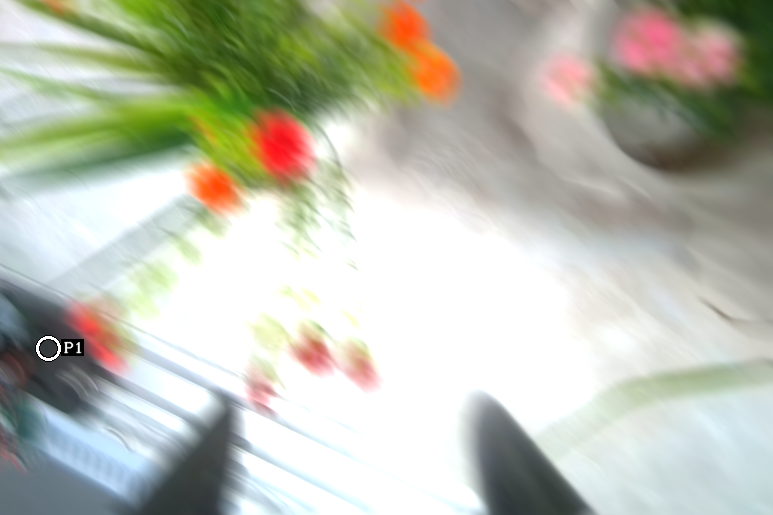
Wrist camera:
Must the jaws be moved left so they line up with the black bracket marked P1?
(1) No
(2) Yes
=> 2
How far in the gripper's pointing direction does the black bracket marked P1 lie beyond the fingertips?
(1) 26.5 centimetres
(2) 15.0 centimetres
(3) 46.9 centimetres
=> 2
